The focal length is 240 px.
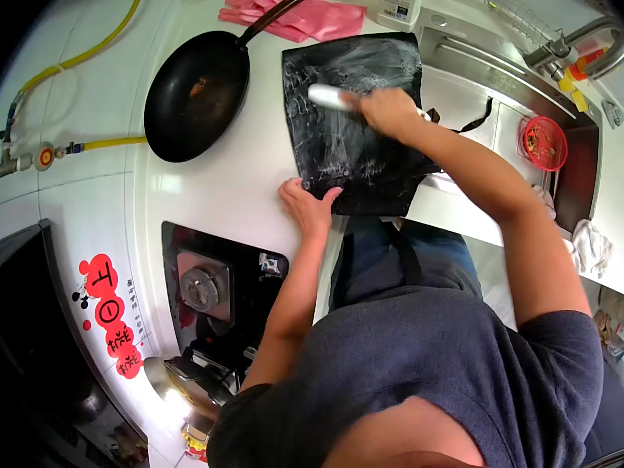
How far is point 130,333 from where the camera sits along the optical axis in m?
0.613

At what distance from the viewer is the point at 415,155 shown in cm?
40.1

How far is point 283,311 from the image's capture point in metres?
0.397

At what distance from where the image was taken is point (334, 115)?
1.445 ft

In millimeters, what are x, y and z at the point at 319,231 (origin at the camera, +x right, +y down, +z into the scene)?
(14, -5, 432)

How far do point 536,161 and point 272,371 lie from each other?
90.5 centimetres

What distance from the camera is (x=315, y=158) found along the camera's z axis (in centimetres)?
46.9

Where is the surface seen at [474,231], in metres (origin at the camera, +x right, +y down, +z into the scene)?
(0.341, -0.009, 0.419)

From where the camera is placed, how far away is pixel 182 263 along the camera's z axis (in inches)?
24.17

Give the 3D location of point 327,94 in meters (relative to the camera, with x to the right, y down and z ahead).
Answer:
(0.025, -0.266, 0.399)

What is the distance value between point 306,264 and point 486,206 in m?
0.308

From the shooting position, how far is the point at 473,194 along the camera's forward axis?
0.266 m

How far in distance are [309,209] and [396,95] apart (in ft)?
0.835

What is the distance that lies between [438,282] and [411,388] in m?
0.223

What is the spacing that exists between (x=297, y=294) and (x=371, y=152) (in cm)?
29.9

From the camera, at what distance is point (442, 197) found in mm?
427

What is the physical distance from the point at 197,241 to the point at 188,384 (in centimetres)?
59.4

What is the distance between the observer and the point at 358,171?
44.5 cm
